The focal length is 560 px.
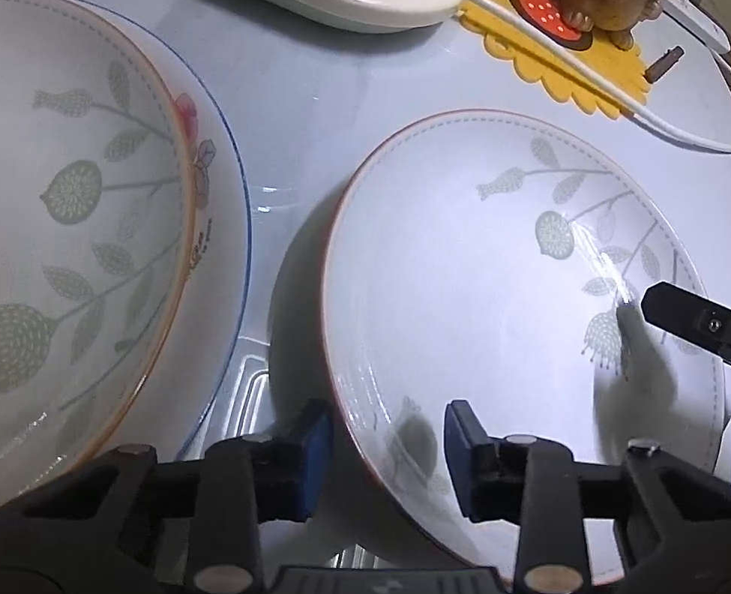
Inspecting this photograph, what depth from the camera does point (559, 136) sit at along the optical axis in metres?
0.23

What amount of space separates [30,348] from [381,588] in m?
0.12

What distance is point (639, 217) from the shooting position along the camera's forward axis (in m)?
0.24

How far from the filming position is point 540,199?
0.24 m

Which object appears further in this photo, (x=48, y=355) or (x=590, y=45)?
(x=590, y=45)

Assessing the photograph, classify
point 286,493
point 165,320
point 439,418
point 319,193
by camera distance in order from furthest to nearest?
point 319,193, point 439,418, point 165,320, point 286,493

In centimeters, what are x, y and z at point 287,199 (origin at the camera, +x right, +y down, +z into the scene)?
(-2.9, -3.6, 20.7)

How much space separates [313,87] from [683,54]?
33.7 centimetres

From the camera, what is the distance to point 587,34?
337 millimetres

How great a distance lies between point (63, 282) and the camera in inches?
5.65

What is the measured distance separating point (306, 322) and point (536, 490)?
119mm

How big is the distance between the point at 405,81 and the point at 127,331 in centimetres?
18.3

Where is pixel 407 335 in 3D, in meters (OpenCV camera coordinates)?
(0.015, 0.014, 0.201)

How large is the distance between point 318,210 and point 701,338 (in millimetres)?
152

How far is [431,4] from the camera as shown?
0.24 metres

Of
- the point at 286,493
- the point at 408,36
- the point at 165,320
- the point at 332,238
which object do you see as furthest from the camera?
the point at 408,36

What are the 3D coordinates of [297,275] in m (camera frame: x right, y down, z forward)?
(-0.024, -0.007, 0.197)

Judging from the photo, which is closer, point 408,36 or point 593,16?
point 408,36

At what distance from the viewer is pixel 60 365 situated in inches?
5.30

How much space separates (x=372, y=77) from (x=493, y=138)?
0.07m

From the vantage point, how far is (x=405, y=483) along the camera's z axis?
0.16 meters

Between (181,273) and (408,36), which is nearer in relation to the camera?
(181,273)

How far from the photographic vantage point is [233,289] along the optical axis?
0.479 ft
